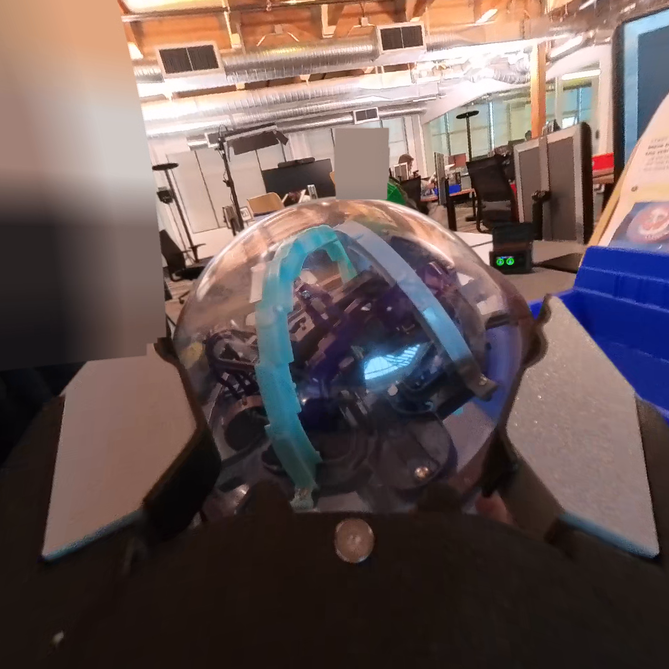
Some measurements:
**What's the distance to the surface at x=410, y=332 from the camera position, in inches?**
4.6

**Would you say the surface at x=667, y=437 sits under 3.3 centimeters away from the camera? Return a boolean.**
False

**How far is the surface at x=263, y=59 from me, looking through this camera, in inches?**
157.2

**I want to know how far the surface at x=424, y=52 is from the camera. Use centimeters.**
427.9

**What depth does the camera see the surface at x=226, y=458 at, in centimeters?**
11.9

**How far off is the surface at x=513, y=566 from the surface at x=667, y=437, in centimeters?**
5.0

